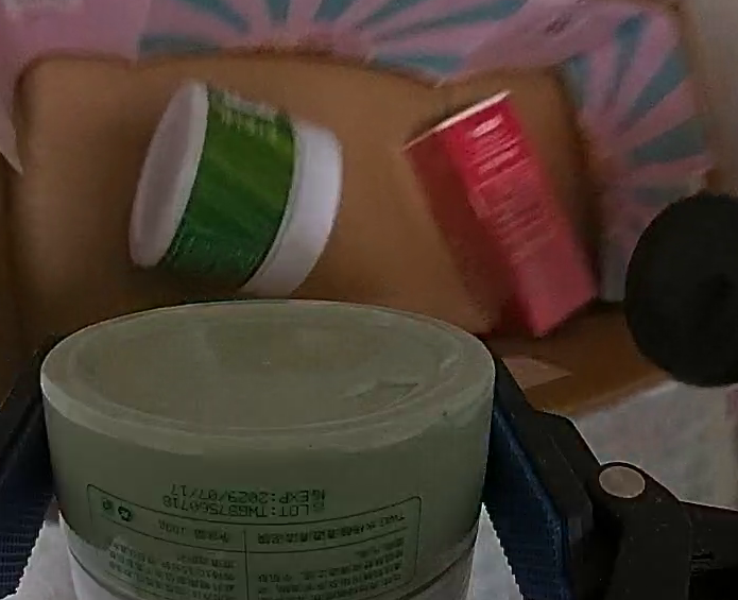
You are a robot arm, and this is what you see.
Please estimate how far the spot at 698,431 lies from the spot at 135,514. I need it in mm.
~429mm.
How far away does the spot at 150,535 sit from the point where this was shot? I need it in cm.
~8cm.
